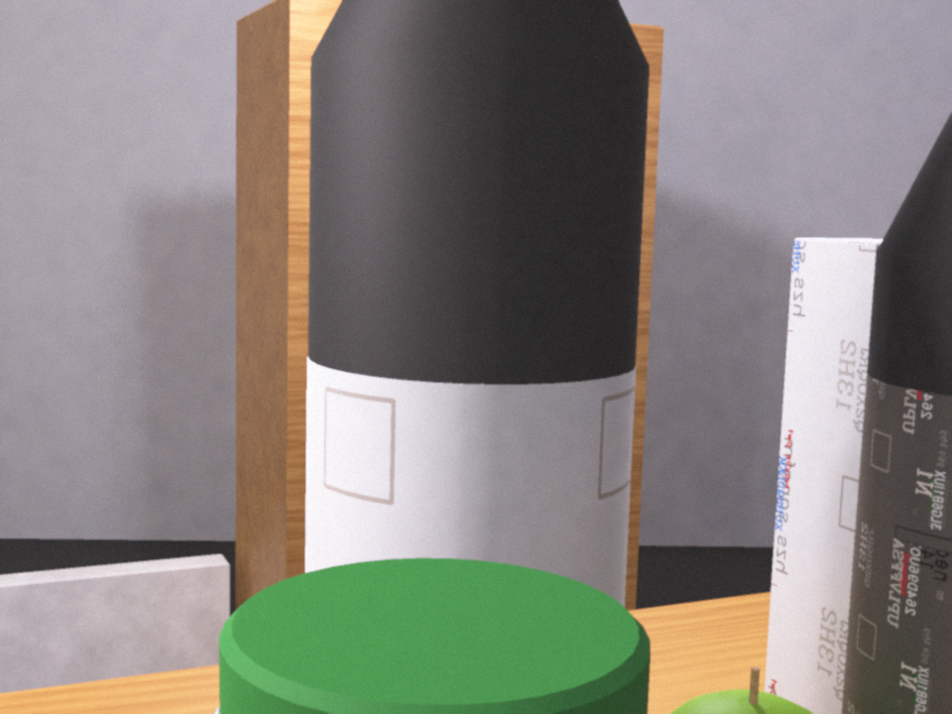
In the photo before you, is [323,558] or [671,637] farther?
[671,637]

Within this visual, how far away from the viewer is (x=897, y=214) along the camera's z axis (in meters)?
0.345

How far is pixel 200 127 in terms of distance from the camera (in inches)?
121.45

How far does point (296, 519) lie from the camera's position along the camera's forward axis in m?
1.781

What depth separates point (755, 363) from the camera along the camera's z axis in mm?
3255

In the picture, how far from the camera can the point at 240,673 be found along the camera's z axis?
182mm

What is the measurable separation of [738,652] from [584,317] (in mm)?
299

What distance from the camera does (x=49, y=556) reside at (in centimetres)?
305.9

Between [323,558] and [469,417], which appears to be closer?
[469,417]

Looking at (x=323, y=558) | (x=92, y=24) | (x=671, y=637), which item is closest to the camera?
(x=323, y=558)

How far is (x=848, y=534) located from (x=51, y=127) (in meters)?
2.977

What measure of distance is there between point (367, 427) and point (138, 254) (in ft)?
9.745

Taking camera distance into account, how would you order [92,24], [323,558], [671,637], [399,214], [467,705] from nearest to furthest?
[467,705], [399,214], [323,558], [671,637], [92,24]

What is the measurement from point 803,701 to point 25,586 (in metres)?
1.705

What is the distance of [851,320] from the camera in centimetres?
42.1

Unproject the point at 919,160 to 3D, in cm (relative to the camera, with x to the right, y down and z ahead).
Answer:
(118.6, -52.6, 320.3)

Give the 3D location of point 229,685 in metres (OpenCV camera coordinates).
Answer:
(-0.038, 0.051, 0.185)

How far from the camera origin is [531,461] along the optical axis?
11.25 inches

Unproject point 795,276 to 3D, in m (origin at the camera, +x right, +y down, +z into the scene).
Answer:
(0.119, -0.030, 0.446)

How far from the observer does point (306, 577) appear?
0.222 m

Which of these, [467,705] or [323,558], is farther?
[323,558]

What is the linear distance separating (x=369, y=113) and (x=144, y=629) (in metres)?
1.870

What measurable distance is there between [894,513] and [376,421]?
0.152m
